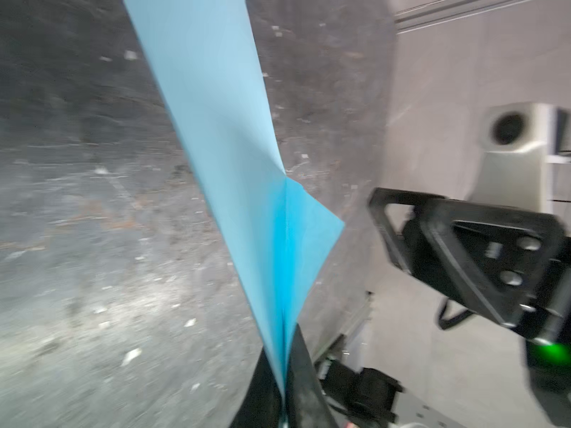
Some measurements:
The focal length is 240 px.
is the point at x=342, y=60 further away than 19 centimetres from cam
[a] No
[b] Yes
[b] Yes
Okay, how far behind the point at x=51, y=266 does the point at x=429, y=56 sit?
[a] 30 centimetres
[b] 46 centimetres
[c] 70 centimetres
[b] 46 centimetres
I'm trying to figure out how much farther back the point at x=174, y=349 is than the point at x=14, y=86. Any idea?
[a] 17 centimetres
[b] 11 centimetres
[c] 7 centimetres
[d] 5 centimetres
[b] 11 centimetres
